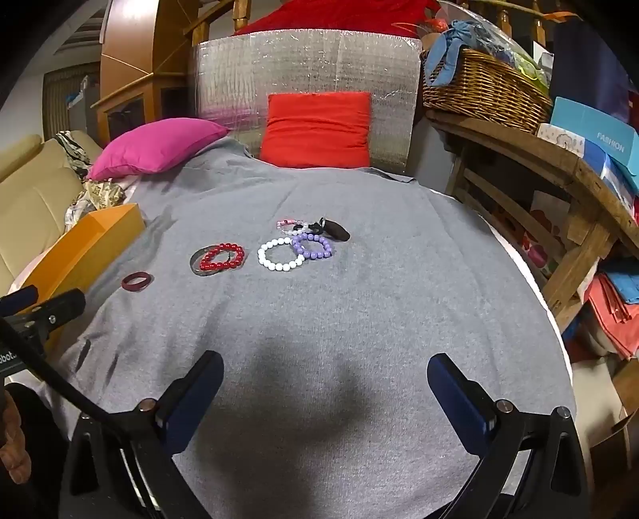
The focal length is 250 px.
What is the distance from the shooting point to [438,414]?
18.0 centimetres

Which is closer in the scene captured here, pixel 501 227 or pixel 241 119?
pixel 501 227

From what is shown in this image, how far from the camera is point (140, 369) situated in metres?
0.19

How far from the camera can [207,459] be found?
0.14 m

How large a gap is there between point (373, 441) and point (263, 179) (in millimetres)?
606

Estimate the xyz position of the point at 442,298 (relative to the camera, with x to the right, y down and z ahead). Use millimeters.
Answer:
(154, 22, 292)

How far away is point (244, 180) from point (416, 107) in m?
0.77

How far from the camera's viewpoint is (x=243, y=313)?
256mm

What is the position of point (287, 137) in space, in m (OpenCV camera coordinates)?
(-0.130, -0.521, 0.778)

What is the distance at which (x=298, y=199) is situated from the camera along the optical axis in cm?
48.7

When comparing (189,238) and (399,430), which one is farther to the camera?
(189,238)

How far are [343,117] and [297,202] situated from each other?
546mm

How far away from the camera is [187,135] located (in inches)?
21.39

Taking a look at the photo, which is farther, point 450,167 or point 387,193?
point 450,167

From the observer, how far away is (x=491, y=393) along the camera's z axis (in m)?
0.19

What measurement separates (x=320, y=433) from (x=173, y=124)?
2.803ft

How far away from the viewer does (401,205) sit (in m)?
0.50
